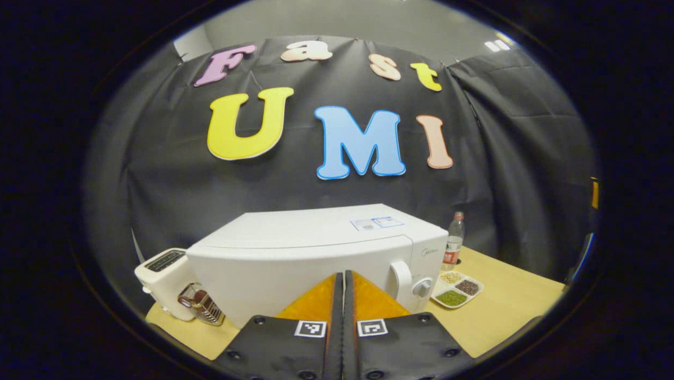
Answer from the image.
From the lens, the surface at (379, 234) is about 25.0 centimetres away.
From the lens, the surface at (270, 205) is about 55.9 centimetres away.
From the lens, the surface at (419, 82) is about 75.1 centimetres away.
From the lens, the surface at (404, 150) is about 68.3 centimetres away.
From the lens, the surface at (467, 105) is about 82.4 centimetres away.
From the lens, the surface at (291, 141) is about 57.6 centimetres away.
